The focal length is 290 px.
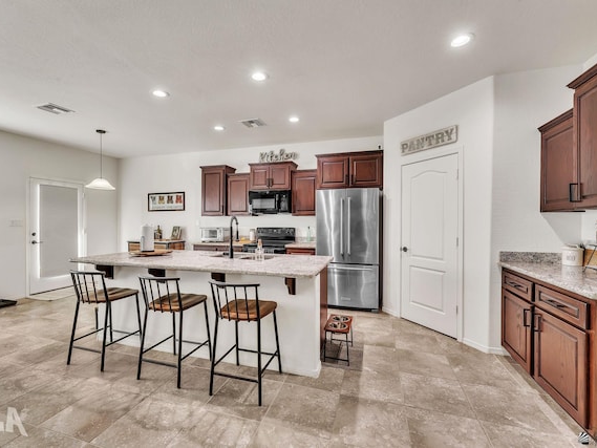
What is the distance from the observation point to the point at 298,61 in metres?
2.63

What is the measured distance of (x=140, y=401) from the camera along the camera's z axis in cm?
214

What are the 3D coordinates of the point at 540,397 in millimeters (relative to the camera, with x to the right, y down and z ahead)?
(1824, 1305, 2255)

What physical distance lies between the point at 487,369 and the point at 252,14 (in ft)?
11.3

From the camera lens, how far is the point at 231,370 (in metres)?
2.58

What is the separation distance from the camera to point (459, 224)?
325cm

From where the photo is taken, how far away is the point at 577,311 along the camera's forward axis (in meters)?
1.86

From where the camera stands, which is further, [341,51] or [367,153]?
[367,153]

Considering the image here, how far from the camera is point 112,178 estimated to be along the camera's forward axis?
21.0ft

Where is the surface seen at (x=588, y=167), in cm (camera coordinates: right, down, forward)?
(201, -39, 209)

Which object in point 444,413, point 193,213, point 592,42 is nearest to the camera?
point 444,413

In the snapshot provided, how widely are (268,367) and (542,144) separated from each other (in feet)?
10.8

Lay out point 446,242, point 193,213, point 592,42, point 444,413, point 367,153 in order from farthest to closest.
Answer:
point 193,213, point 367,153, point 446,242, point 592,42, point 444,413

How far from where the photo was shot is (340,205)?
4.36 meters

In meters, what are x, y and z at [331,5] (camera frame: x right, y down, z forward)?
(0.21, -1.45, 1.96)

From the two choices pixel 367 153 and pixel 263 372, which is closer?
pixel 263 372

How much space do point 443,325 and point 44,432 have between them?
364cm

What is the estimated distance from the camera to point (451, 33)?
2.28 metres

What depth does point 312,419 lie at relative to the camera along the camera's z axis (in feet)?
6.46

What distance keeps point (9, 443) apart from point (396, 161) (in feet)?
14.5

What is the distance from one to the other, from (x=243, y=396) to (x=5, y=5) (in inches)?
124

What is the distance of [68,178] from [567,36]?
7.19 metres

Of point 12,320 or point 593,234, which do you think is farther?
point 12,320
